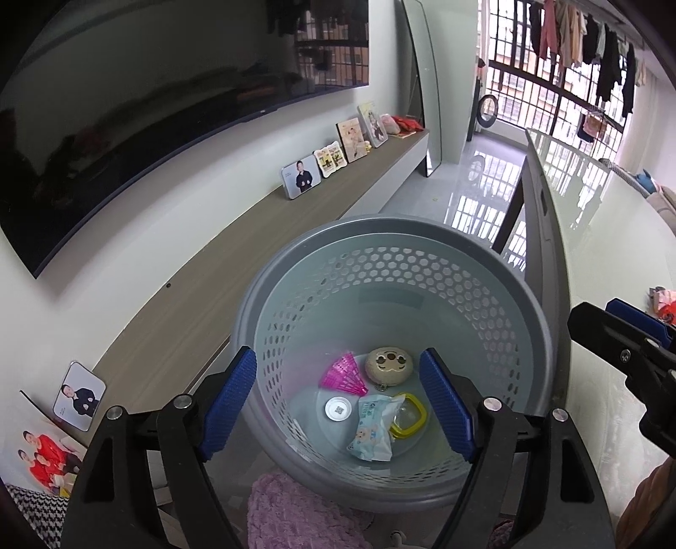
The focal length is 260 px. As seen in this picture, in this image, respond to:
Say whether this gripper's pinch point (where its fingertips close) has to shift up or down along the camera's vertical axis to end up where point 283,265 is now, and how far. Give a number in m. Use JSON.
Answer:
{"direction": "up", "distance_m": 0.050}

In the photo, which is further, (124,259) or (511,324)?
(124,259)

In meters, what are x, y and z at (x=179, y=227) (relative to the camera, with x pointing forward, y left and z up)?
(0.636, 0.458, 0.160)

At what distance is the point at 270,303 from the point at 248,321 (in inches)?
1.54

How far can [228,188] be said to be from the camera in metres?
0.741

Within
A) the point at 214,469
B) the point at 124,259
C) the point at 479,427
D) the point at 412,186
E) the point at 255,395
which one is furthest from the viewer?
the point at 412,186

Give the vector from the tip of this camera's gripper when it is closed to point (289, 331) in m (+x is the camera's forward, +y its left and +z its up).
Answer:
(0.139, 0.051, -0.017)

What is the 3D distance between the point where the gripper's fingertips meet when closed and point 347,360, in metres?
0.279

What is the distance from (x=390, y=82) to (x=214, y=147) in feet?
4.560

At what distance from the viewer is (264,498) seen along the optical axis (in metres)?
0.277

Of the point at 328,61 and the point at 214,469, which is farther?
the point at 328,61

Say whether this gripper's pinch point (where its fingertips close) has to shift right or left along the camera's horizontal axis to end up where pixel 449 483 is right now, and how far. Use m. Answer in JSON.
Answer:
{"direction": "right", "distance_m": 0.065}

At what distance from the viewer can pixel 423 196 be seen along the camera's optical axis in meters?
1.610

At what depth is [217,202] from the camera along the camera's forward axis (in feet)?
2.385

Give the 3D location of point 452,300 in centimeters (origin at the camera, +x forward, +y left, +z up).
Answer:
(29.1, -13.8, -2.1)

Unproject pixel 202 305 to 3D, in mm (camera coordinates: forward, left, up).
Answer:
(601, 349, -59)

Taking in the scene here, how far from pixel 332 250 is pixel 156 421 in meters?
0.228

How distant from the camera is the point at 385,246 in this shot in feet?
0.928

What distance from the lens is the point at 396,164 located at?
3.675ft

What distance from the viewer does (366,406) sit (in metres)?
0.348

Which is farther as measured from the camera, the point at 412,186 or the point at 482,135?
the point at 482,135

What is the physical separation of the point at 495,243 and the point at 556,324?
1013 mm

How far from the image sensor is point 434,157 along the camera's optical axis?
1869 mm

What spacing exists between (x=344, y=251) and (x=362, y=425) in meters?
0.238

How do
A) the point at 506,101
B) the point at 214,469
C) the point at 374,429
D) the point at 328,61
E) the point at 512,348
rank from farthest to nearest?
the point at 506,101 → the point at 328,61 → the point at 214,469 → the point at 374,429 → the point at 512,348

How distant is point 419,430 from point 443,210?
1.464 metres

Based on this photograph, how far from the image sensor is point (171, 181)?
1.820 ft
